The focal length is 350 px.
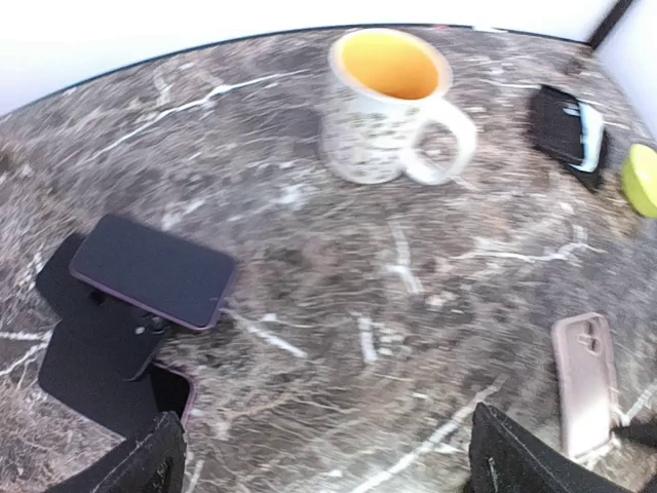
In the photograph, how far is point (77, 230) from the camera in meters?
0.290

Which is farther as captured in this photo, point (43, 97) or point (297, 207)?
point (43, 97)

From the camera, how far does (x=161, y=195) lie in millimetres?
310

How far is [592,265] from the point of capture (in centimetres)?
32.8

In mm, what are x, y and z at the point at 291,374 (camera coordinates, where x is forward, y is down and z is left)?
(267, 100, 23)

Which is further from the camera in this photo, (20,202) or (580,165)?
(580,165)

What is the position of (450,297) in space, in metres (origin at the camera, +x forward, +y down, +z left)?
(0.301, 0.044, -0.117)

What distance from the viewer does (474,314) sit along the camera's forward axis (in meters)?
0.297

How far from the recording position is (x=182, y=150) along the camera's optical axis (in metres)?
0.329

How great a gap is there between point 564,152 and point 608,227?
0.389ft

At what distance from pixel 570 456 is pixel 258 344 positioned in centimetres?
33.0

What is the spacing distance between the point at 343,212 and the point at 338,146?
0.061 meters

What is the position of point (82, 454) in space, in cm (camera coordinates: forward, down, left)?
(22.1, 17.9, 20.6)

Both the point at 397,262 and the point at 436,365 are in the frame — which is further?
the point at 397,262

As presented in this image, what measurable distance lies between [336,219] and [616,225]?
0.382m

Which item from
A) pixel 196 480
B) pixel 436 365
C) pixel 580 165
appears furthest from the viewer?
pixel 580 165

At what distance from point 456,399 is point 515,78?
44.5 cm

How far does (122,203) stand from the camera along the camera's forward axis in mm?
304

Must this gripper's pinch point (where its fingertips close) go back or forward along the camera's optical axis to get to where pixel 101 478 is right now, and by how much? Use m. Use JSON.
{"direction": "back", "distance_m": 0.038}

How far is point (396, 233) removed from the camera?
1.040 feet

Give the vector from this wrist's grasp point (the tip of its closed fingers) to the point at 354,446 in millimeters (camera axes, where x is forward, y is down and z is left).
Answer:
(158, 104, -25)

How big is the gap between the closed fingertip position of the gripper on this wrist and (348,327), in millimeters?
193

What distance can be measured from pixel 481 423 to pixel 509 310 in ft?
0.840

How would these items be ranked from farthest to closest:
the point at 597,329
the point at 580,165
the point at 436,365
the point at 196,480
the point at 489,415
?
the point at 580,165 > the point at 597,329 > the point at 436,365 > the point at 196,480 > the point at 489,415

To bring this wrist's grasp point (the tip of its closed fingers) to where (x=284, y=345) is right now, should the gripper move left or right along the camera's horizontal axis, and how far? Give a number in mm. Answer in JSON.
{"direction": "left", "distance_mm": 31}

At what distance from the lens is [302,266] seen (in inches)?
11.76

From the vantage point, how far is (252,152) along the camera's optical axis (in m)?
0.333
